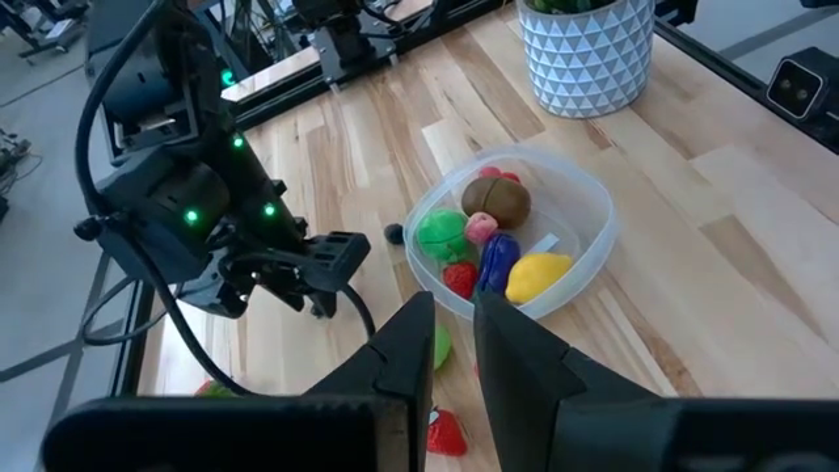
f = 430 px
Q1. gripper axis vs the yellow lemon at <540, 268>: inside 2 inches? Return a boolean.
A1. False

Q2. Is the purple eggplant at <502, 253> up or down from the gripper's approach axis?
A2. Down.

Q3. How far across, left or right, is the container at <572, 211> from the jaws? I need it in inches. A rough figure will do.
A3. Right 5 inches.

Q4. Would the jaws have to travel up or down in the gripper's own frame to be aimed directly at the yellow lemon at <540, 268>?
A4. Down.

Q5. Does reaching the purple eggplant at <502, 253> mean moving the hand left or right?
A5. Right.

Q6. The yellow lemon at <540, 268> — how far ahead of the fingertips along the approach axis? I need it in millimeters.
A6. 207 millimeters.

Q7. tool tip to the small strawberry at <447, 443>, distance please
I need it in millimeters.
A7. 243 millimeters.

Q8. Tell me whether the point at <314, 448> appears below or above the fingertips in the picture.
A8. Below.

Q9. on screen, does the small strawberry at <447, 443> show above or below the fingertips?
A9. Below.

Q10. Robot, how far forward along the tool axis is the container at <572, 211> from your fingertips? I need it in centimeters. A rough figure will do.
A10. 30 centimeters.

